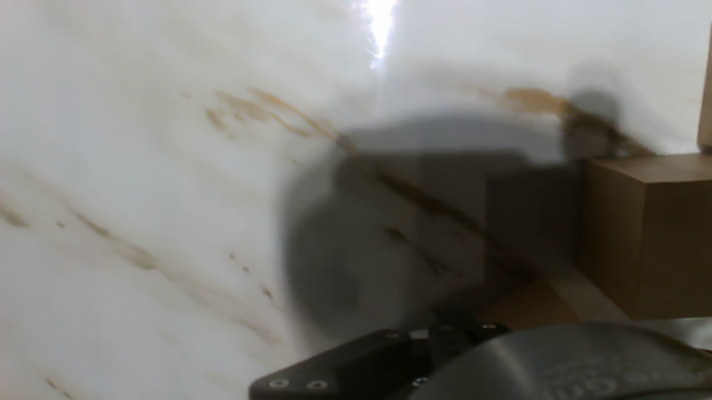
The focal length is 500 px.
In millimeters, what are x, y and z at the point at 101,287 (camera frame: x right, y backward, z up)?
(-141, -272, -46)

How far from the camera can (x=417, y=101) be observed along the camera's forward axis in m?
0.246

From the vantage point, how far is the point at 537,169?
25.3 centimetres

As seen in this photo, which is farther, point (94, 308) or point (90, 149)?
point (94, 308)

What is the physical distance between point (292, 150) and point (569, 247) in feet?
0.496

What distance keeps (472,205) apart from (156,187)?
0.531 feet

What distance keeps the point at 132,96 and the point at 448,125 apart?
0.510 feet

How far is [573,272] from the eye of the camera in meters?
0.266

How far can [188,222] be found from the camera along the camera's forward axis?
26.2cm

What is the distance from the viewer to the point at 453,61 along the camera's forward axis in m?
0.241

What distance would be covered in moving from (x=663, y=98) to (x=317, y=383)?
22.4cm

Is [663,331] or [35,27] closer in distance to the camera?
[35,27]

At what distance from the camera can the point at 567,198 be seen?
25.6cm

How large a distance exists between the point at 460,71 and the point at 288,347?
0.565 feet

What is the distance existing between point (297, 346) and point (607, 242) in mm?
167

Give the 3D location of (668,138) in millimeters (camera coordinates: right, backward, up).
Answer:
(150, -248, 31)

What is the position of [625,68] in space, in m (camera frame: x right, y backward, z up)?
(0.125, -0.241, 0.064)

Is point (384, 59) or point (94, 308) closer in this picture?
point (384, 59)

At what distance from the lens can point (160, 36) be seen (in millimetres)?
240

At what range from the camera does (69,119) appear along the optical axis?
250 millimetres

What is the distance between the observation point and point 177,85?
0.245 metres
